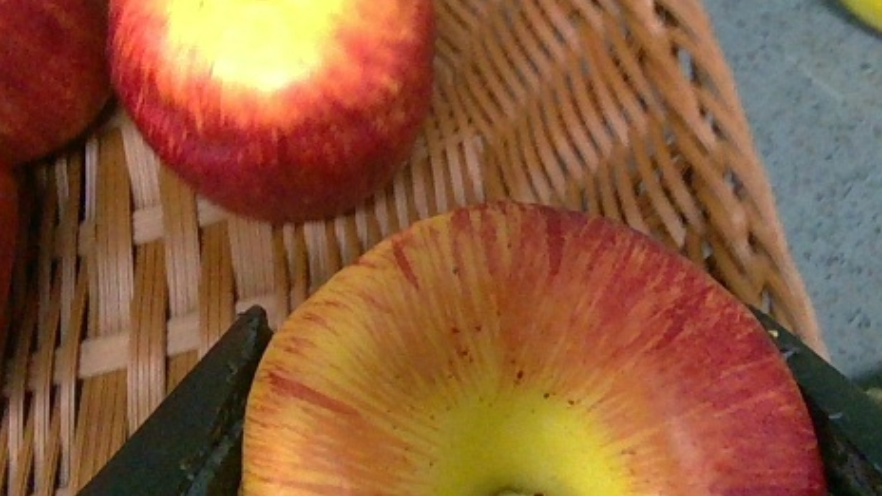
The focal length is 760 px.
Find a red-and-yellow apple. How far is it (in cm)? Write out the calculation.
Position in the image: (519, 407)
Opposite edges: (249, 403), (803, 403)
Size in pixels = 803 - 249 = 554 px
Actual size ≈ 5.4 cm
Distance from the camera = focal length · actual size / size in pixels = 760 · 5.4 / 554 = 7.4 cm
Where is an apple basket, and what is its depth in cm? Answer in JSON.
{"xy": [586, 94], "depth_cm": 17.1}
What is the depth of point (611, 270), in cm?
7.7
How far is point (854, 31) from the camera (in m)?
0.245
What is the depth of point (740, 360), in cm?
7.4
